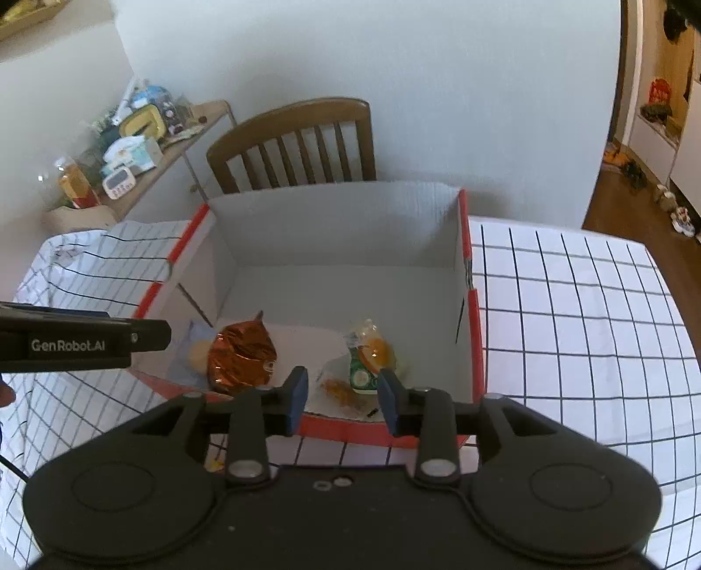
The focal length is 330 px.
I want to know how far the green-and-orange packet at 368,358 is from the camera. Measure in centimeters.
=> 26.7 cm
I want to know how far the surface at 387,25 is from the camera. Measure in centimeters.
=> 65.6 cm
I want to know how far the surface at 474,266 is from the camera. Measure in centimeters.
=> 35.2 cm
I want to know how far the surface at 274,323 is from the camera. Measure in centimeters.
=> 35.1 cm
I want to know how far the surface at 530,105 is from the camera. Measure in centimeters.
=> 74.6 cm
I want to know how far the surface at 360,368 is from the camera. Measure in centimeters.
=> 26.4 cm
